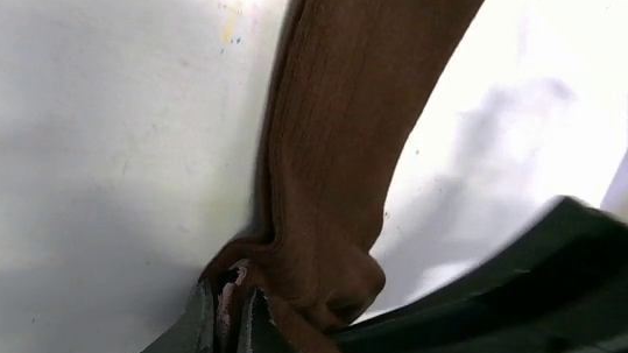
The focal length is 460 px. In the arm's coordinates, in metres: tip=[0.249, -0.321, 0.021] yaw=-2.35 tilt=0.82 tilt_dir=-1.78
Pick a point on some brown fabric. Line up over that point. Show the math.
Brown fabric: at (378, 27)
Going straight down, the gripper lands at: (214, 282)
Gap right in the picture ~ 0.069 m
Gap up in the picture ~ 0.079 m
Picture right, in the arm's axes = (cos(yaw), sin(yaw)) = (cos(-2.35), sin(-2.35)) = (-0.703, -0.711)
Picture up, in the arm's axes = (-sin(yaw), cos(yaw)) = (0.711, -0.703)
Move = gap right * picture right + gap up * picture up = 0.069 * (-0.703, -0.711) + 0.079 * (0.711, -0.703) = (0.008, -0.105) m
Goal = tip + move = (0.249, -0.321) + (0.008, -0.105) = (0.257, -0.426) m
Distance to move = sqrt(0.008**2 + (-0.105)**2) = 0.105 m
Lined up already (within 0.02 m)? 0.105 >= 0.02, so no
